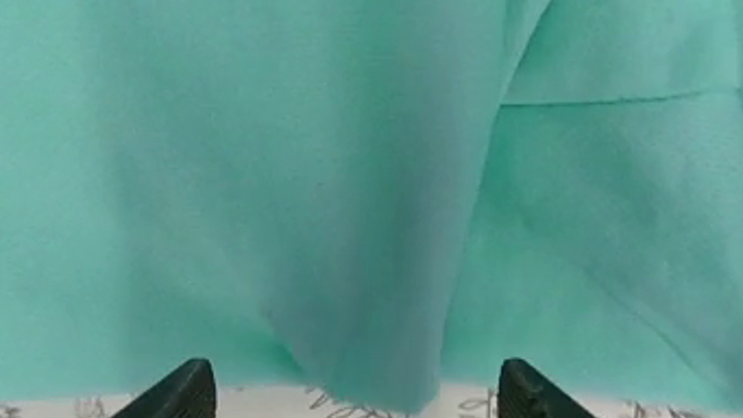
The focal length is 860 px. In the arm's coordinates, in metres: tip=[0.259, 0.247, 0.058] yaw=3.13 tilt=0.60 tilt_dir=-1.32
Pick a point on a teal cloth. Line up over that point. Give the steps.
Teal cloth: at (369, 70)
Going straight down, the gripper lands at: (381, 323)
Gap right in the image: about -0.002 m
Gap up in the image: about 0.051 m
Image right, in the arm's axes = (cos(yaw), sin(yaw)) = (cos(3.13), sin(3.13)) = (-1.000, 0.012)
Image up, in the arm's axes = (-sin(yaw), cos(yaw)) = (-0.012, -1.000)
Move = gap right * image right + gap up * image up = -0.002 * (-1.000, 0.012) + 0.051 * (-0.012, -1.000) = (0.001, -0.051) m
New position = tip + move = (0.259, 0.247) + (0.001, -0.051) = (0.260, 0.196) m
Length of the move = sqrt(0.001^2 + (-0.051)^2) = 0.051 m
Lined up to begin with (within 0.02 m)? 0.051 >= 0.02, so no
